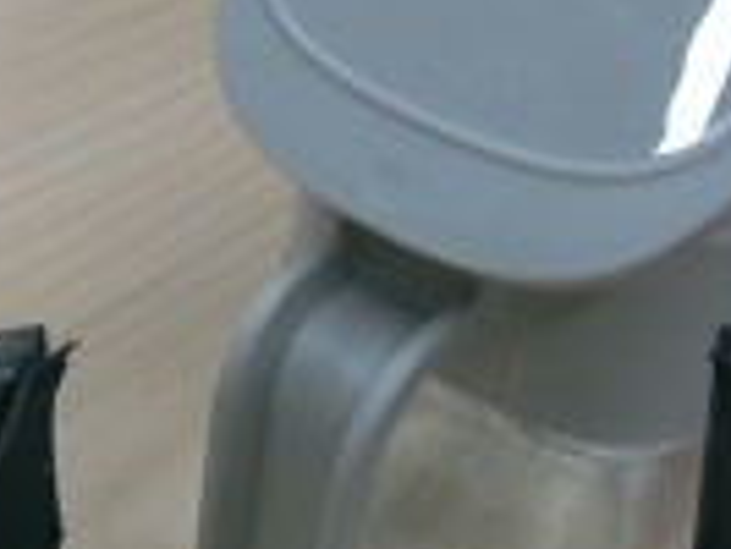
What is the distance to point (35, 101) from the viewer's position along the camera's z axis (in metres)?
0.342

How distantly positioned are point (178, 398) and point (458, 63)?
13.7cm

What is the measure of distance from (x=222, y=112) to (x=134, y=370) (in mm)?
111

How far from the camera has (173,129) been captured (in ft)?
1.107

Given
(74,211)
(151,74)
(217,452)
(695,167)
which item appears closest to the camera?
(695,167)

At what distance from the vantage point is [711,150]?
128 mm

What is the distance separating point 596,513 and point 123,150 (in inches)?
6.42

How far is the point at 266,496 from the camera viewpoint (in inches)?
6.04

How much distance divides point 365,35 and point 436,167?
20 mm

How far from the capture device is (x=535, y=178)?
0.431 ft

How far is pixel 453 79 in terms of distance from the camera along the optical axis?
0.137 m

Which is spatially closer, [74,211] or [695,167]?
[695,167]

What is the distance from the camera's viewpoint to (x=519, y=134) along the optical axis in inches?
5.25

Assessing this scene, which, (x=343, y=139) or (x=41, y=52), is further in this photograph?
(x=41, y=52)

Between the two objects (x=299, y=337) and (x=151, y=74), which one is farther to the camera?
(x=151, y=74)

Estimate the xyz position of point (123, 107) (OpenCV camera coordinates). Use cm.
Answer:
(-7.1, -4.8, 34.5)

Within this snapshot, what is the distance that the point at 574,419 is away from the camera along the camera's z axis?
159 millimetres

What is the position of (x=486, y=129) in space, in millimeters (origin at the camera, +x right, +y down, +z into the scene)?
(13, -16, 134)

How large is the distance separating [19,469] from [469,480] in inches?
6.49

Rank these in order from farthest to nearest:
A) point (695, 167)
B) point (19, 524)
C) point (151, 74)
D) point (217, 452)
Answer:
point (151, 74)
point (217, 452)
point (695, 167)
point (19, 524)

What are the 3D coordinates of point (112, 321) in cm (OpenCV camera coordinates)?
(-5.8, 1.1, 27.1)

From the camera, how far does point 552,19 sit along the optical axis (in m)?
0.137
